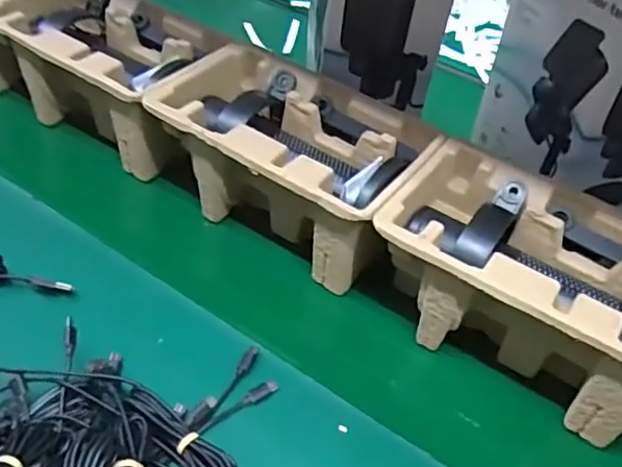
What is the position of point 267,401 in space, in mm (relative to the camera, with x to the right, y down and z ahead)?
(-31, 120, 454)

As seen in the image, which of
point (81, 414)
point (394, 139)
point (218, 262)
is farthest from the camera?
point (218, 262)

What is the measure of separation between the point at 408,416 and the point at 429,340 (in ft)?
0.206

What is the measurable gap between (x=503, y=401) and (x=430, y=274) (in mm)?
114

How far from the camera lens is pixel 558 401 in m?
0.484

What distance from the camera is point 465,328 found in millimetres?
537

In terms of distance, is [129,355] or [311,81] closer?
[129,355]

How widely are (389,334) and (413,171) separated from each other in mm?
136

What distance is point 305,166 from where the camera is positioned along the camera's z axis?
1.633 feet

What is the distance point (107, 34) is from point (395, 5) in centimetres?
29.3

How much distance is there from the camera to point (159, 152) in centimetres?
59.1

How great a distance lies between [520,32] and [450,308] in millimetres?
297

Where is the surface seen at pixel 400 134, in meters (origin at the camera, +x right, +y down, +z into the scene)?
(0.078, -0.086, 0.553)

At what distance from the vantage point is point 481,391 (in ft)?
1.603

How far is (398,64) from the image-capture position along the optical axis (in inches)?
25.04

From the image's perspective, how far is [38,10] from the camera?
64.2cm

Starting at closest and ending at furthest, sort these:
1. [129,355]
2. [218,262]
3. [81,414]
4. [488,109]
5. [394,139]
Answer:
[81,414] → [129,355] → [394,139] → [218,262] → [488,109]

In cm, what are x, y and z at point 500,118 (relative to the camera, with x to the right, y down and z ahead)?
(19.5, -11.9, 65.4)

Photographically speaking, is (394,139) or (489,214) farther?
(394,139)

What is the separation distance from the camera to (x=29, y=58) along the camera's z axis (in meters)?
0.610

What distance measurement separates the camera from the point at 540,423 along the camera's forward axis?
18.58 inches

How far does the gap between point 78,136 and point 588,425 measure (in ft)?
1.801
